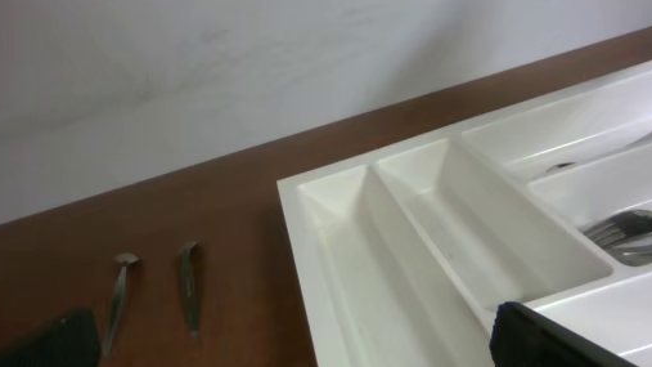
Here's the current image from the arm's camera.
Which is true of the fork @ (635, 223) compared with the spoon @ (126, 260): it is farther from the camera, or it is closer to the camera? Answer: Closer
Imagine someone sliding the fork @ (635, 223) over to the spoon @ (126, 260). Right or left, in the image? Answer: Left
